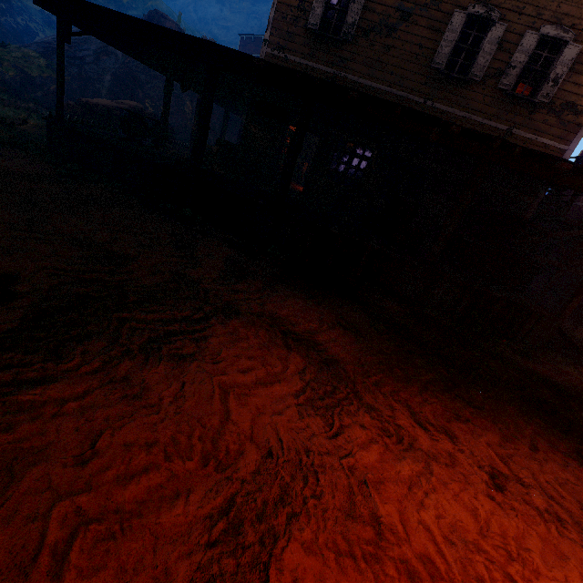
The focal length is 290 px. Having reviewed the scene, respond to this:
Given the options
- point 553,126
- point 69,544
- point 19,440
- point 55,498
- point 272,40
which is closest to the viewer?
point 69,544

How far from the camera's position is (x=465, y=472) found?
9.53ft

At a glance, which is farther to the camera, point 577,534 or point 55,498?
point 577,534

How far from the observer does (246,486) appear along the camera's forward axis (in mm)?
2092

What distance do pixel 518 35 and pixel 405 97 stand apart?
3082 millimetres

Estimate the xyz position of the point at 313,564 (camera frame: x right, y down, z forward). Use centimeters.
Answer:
(14, 170, 181)

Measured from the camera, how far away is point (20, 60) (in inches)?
727

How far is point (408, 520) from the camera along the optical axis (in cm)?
228

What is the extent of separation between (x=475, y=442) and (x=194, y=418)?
10.3 feet

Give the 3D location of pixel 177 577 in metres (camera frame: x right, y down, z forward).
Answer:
(-0.61, 1.53, 1.55)

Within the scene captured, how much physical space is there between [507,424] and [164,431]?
14.0 ft

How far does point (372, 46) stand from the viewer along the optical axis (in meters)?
8.91

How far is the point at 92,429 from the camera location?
6.88ft

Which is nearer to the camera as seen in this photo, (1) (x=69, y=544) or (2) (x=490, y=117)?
(1) (x=69, y=544)

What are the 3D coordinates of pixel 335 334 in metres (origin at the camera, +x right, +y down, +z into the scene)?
(0.68, 0.67, 4.50)

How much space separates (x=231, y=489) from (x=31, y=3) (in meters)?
64.7

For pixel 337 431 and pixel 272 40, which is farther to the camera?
pixel 272 40

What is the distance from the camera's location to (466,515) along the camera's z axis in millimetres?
2467

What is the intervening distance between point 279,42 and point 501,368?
11209mm

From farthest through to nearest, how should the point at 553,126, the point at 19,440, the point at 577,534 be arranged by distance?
the point at 553,126, the point at 577,534, the point at 19,440

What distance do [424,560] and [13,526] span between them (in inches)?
100

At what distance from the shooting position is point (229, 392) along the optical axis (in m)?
2.79

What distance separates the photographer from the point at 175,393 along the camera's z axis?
8.52ft
